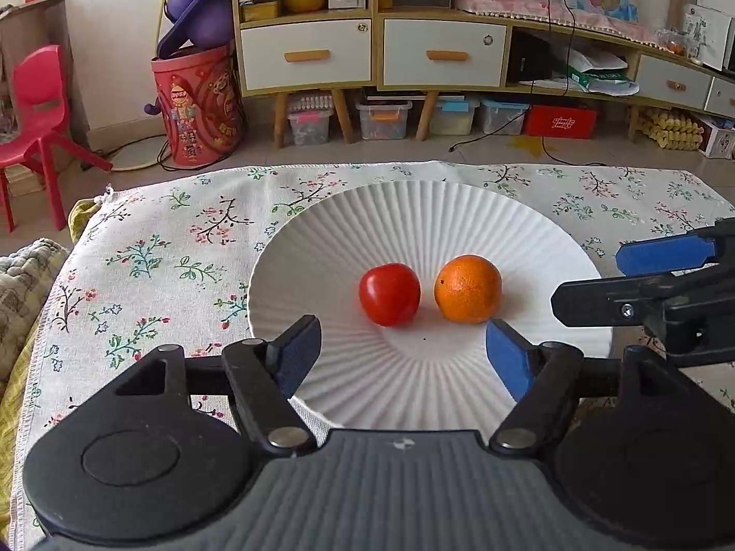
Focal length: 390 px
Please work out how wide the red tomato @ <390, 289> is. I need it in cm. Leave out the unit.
3.6

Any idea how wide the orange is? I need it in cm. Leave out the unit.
4.0

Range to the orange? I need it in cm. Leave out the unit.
21.9

